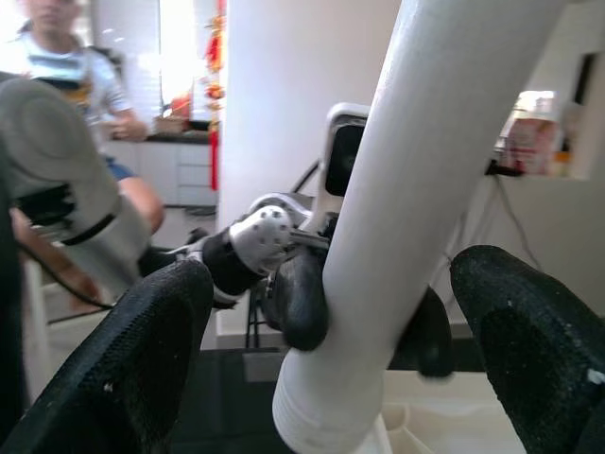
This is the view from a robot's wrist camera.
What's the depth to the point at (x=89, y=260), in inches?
12.3
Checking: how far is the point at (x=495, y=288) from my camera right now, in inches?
3.2
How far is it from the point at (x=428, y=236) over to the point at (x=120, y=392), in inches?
3.4
